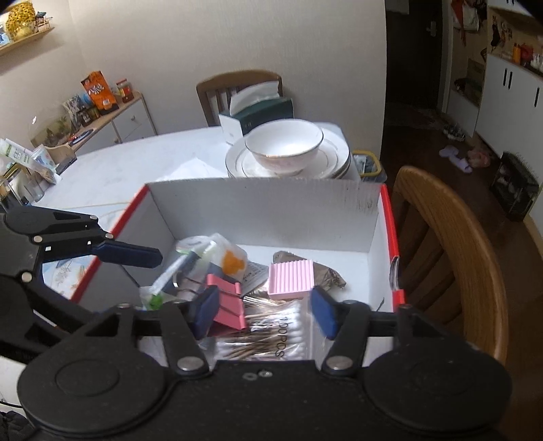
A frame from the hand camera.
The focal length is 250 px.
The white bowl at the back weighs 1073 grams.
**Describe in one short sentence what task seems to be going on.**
A robotic gripper seems to be picking items from or placing them into an open box on a table.

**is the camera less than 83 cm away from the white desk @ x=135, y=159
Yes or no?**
yes

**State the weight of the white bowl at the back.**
1073 grams

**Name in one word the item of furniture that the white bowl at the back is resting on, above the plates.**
Table

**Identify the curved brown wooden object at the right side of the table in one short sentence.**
It is the backrest of a wooden chair.

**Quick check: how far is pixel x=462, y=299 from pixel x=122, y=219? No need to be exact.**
45 cm

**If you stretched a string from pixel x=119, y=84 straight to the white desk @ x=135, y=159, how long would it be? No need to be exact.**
88 cm

